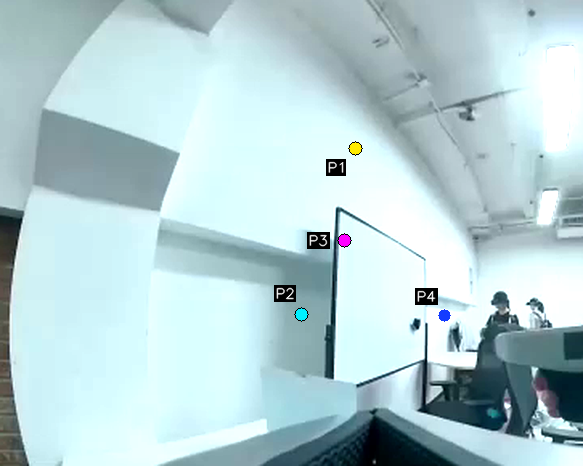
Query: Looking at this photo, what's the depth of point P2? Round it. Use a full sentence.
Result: The picture puts point P2 at a depth of 128 cm.
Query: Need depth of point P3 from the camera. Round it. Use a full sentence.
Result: The camera sees point P3 at a depth of 118 cm.
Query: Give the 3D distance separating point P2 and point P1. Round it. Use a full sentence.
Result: Point P2 and point P1 are 118 cm apart.
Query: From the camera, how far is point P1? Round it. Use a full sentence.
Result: Point P1 lies at roughly 169 cm from the camera.
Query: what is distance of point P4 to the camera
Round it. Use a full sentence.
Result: The camera is separated from point P4 by 268 cm.
